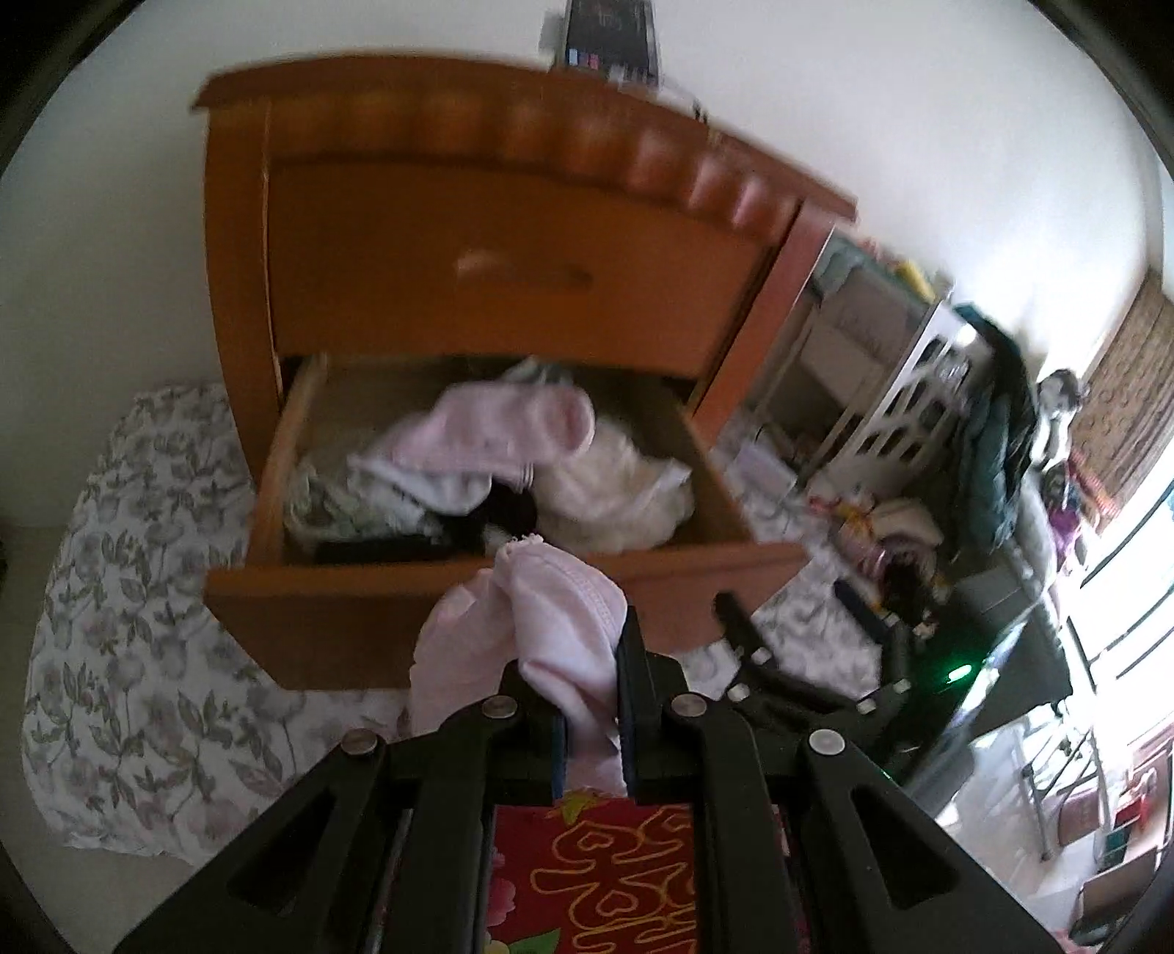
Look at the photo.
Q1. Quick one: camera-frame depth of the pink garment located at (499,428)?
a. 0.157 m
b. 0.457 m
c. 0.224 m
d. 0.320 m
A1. d.

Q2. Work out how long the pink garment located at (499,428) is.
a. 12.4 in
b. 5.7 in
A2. b.

